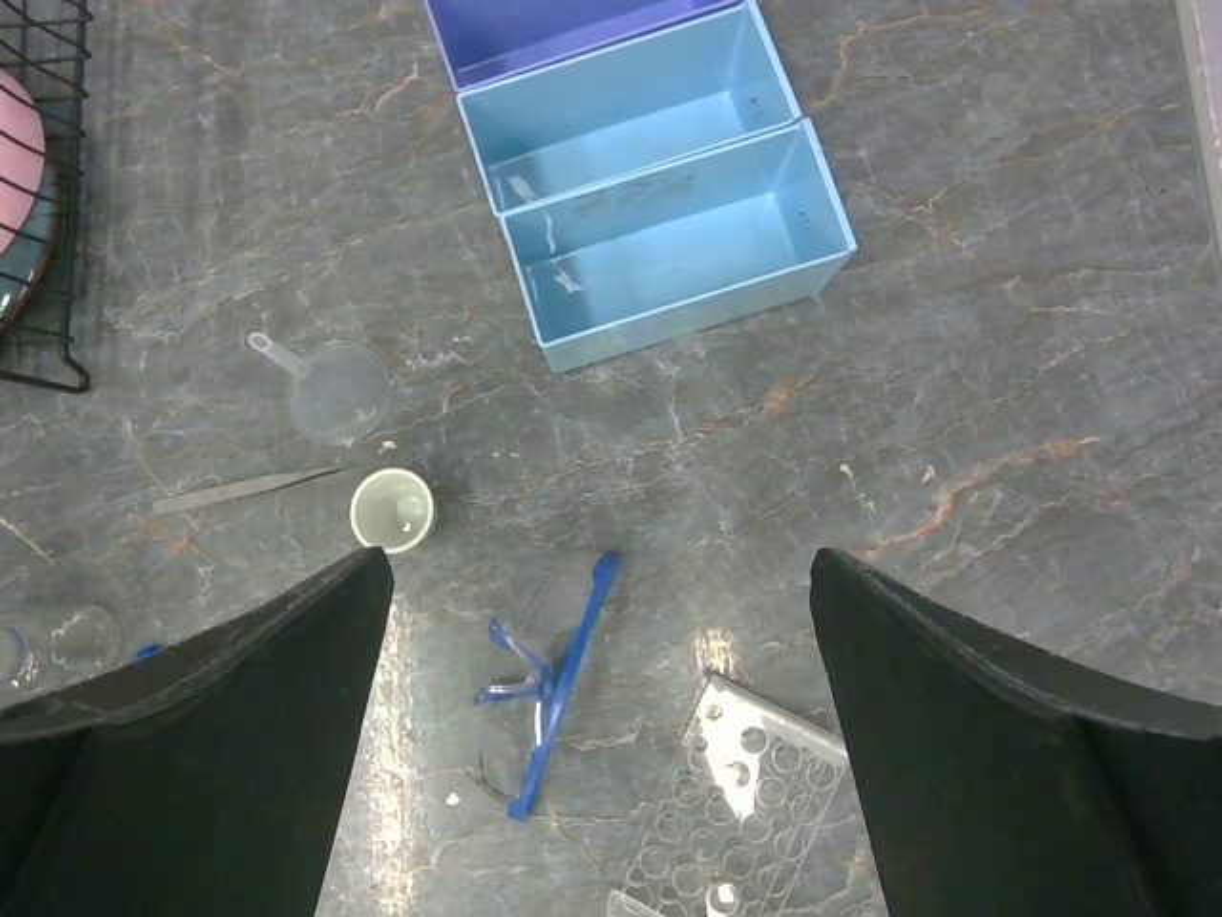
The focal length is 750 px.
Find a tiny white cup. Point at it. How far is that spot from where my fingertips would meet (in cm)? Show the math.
Where the fingertips would meet: pixel (597, 564), depth ≈ 14.9 cm
Tiny white cup: pixel (392, 509), depth ≈ 41.7 cm
Forward = object depth - fingertip depth = 41.7 - 14.9 = 26.8 cm
Right of the fingertips ≈ -11.8 cm
Down from the fingertips ≈ 0.6 cm
Total distance = √(forward² + right² + down²) = √(26.8² + (-11.8)² + 0.6²) = 29.3 cm
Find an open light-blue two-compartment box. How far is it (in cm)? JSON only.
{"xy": [650, 182], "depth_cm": 39.8}
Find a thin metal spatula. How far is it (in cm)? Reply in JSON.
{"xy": [249, 490], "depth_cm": 44.0}
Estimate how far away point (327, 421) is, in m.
0.45
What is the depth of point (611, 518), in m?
0.43
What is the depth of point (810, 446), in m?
0.43
